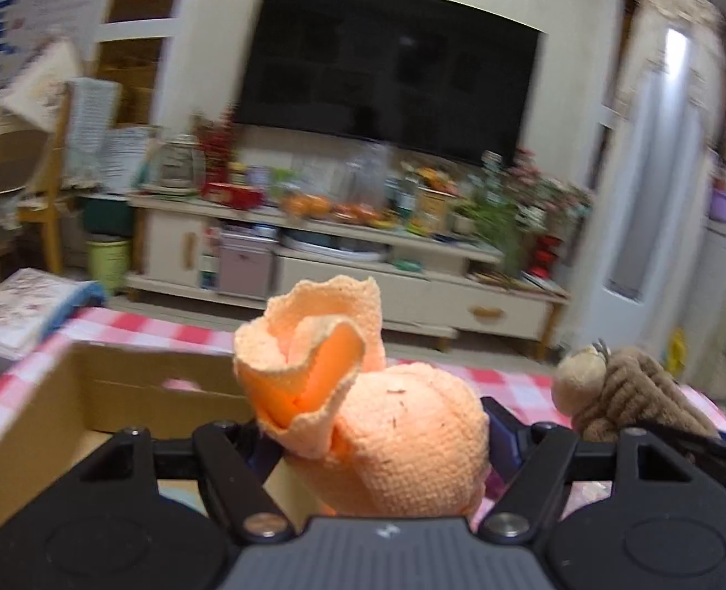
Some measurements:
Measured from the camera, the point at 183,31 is 4.3 feet away.
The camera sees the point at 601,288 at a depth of 4.5 feet.
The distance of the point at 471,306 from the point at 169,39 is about 5.3 feet.
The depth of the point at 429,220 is 4.7 feet.
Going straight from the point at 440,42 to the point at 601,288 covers 3.7 feet.
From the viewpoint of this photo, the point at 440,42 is 4.4 feet away.
